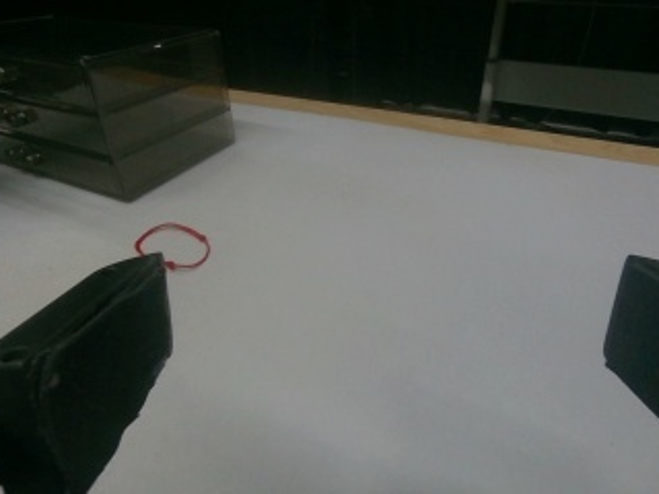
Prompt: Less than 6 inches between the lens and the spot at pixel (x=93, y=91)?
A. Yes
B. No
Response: B

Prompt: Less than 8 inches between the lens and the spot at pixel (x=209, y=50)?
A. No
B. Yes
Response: A

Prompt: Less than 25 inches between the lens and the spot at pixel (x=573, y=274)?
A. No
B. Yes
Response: B

